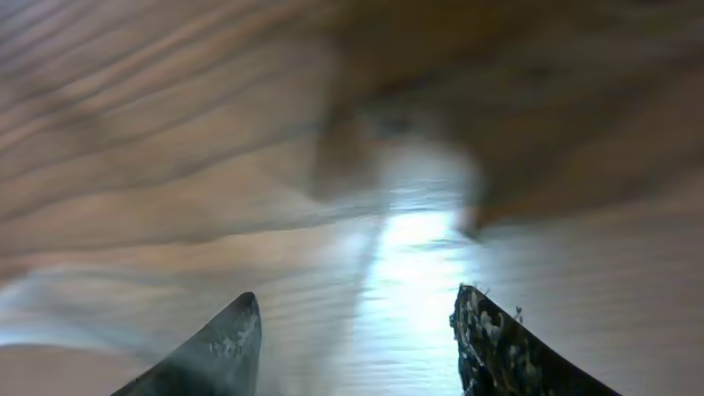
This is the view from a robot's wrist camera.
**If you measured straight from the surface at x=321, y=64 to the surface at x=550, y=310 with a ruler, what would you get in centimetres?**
10.3 cm

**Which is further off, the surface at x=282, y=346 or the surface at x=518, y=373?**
the surface at x=282, y=346

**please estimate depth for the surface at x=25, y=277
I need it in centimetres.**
18.1 cm

